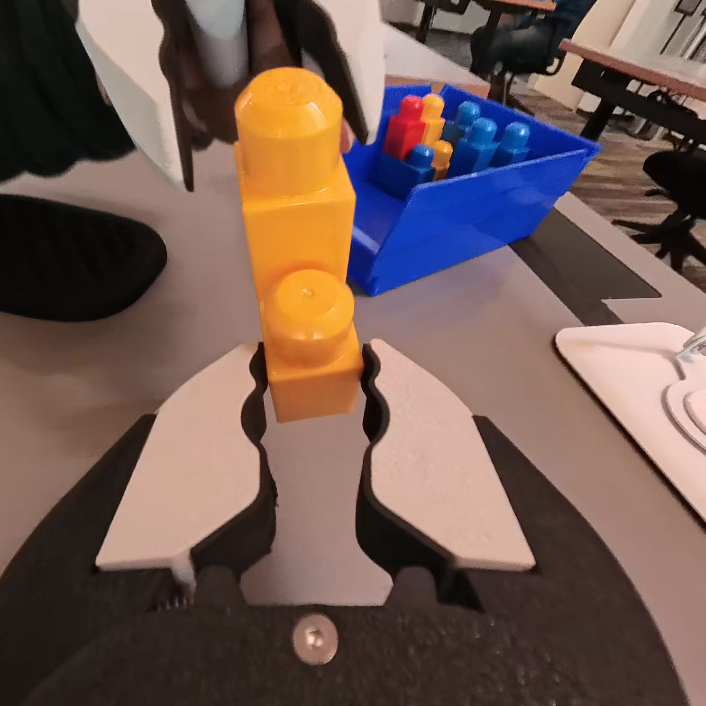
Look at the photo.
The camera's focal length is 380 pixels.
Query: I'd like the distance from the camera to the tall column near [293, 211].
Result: 0.102 meters
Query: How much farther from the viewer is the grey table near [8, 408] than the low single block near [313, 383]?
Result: 0.079 meters
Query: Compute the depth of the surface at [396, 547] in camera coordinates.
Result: 0.069 meters
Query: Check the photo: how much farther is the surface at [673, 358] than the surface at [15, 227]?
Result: 0.079 meters
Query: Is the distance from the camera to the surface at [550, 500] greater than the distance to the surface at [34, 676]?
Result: yep
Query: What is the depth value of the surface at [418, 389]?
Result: 0.104 meters
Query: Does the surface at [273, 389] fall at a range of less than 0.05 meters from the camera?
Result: nope
